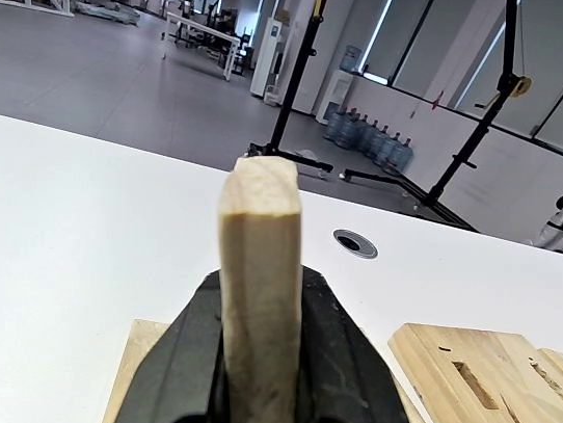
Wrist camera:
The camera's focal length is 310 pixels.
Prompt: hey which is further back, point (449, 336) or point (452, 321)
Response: I think point (452, 321).

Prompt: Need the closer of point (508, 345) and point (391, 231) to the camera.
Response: Closer: point (508, 345)

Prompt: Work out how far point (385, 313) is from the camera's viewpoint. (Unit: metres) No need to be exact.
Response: Approximately 0.29 metres.

